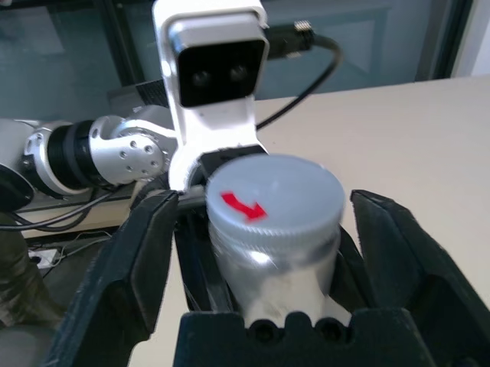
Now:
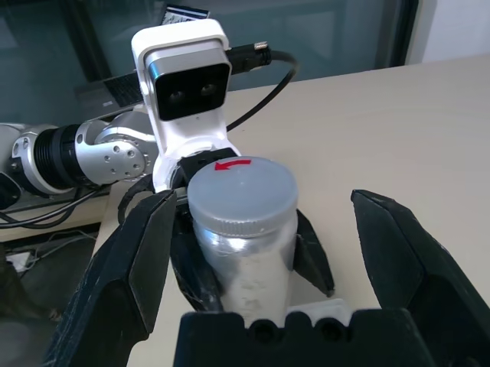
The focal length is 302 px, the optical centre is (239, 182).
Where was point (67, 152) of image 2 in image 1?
[81, 149]
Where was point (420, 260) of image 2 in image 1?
on the gripper
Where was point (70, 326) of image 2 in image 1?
on the gripper
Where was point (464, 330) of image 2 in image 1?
on the gripper
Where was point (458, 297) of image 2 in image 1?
on the gripper
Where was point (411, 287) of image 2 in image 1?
on the gripper
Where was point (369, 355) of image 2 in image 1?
on the gripper
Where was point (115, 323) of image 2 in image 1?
on the gripper
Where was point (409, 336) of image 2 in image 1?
on the gripper
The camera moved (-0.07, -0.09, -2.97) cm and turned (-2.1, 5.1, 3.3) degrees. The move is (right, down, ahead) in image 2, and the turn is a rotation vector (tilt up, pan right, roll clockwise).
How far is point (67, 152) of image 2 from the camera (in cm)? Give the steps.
In image 1: (81, 149)
Lens distortion: small
Without the rotation = (81, 149) rotated by (2.1, -5.1, -3.3) degrees = (42, 146)
Shift in x = 42 - 67 = -25 px
Pixels from centre = 42 - 239 = -197 px
Depth = (focal length · move right - pixels from centre · move ahead) / shift = (302 · (-0.07) - (-197) · (-2.97)) / (-25) = (-21.14 - 585.09) / (-25) = -606.23 / (-25) = 24.2 cm
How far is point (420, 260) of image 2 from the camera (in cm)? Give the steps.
In image 1: it moves with the camera, so can't triangulate
Estimated depth ≈ 7.7 cm
